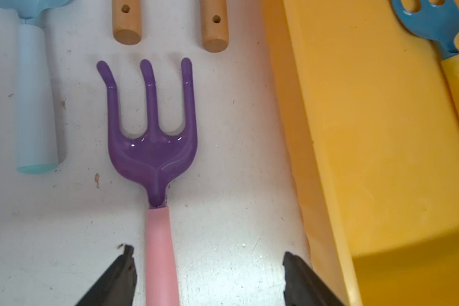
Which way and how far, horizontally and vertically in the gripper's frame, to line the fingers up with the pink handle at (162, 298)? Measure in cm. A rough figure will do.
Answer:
left 3; down 9
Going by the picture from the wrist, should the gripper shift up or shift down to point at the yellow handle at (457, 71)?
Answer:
up
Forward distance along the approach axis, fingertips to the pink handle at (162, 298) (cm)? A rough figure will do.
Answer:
4
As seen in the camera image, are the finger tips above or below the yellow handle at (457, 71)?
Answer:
below
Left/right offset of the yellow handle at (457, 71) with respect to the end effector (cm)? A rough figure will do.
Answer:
right 25
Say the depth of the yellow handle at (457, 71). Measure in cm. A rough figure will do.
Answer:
23
